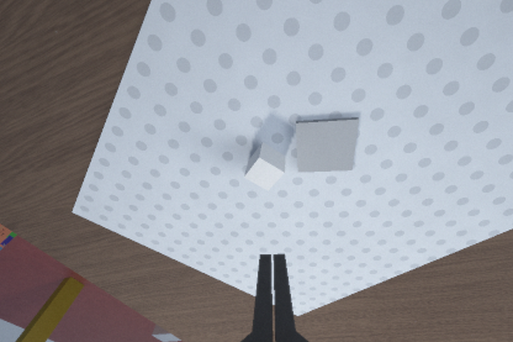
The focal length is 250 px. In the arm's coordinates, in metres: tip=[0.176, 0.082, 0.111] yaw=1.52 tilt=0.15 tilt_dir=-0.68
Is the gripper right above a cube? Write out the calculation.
Cube: pixel (265, 167)
Where the gripper would land: (282, 144)
Error right in the picture ≈ -0.014 m
Error up in the picture ≈ -0.009 m
Picture right, in the arm's axes = (cos(yaw), sin(yaw)) = (cos(1.52), sin(1.52)) = (0.051, 0.999)
Picture up, in the arm's axes = (-sin(yaw), cos(yaw)) = (-0.999, 0.051)
Move = error right · picture right + error up · picture up = -0.014 · (0.051, 0.999) + (-0.009) · (-0.999, 0.051) = (0.008, -0.014) m
Target = tip + move = (0.176, 0.082) + (0.008, -0.014) = (0.184, 0.068) m
Length of the move = √(0.008² + (-0.014)²) = 0.016 m
Lined up (within 0.02 m)? 0.016 < 0.02, so yes
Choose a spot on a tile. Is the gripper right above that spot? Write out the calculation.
Tile: pixel (326, 145)
Where the gripper would land: (282, 144)
Error right in the picture ≈ 0.040 m
Error up in the picture ≈ 0.002 m
Picture right, in the arm's axes = (cos(yaw), sin(yaw)) = (cos(1.52), sin(1.52)) = (0.051, 0.999)
Picture up, in the arm's axes = (-sin(yaw), cos(yaw)) = (-0.999, 0.051)
Move = error right · picture right + error up · picture up = 0.040 · (0.051, 0.999) + 0.002 · (-0.999, 0.051) = (0.000, 0.040) m
Target = tip + move = (0.176, 0.082) + (0.000, 0.040) = (0.176, 0.122) m
Length of the move = √(0.000² + 0.040²) = 0.040 m
Lined up (within 0.02 m)? 0.040 ≥ 0.02, so no
